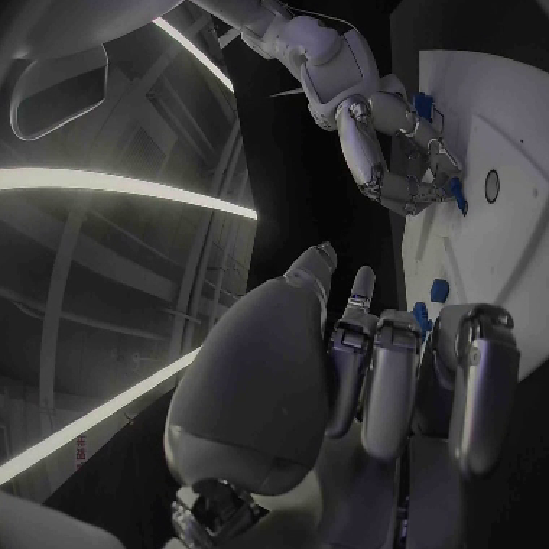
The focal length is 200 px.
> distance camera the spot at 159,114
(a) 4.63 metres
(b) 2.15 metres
b
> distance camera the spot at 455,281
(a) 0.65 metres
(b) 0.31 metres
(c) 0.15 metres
c
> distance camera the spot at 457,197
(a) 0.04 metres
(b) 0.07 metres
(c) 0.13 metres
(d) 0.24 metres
c
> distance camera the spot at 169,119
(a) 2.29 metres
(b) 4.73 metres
a
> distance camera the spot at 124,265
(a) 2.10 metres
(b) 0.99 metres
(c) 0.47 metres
a
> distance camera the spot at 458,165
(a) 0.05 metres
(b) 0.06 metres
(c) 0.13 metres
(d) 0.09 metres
c
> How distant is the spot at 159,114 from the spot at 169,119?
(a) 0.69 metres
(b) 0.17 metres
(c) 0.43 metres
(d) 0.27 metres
b
